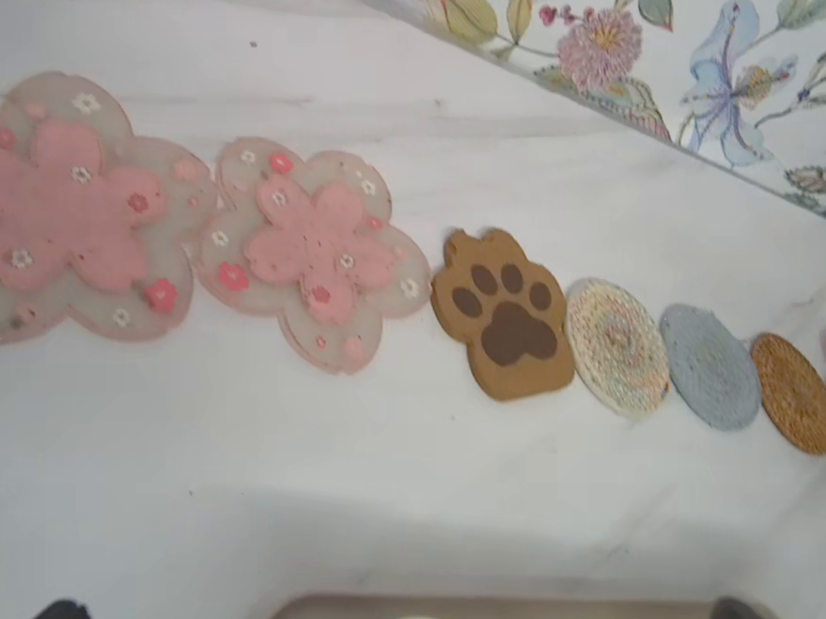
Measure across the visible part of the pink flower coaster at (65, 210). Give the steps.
Actual size: about 14.1 cm
Edge pixels: (19, 84), (96, 332)
Apparent size = sqrt((96 - 19)^2 + (332 - 84)^2) = 260 px
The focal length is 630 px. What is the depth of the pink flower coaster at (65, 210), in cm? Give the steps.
Distance from the camera = focal length * actual size / apparent size = 630 * 14.1 / 260 = 34.2 cm
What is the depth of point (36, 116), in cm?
34.5
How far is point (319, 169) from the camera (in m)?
0.427
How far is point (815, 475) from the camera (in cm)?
54.6
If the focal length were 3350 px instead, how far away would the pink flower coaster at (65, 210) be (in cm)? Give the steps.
Distance from the camera = focal length * actual size / apparent size = 3350 * 14.1 / 260 = 181.7 cm
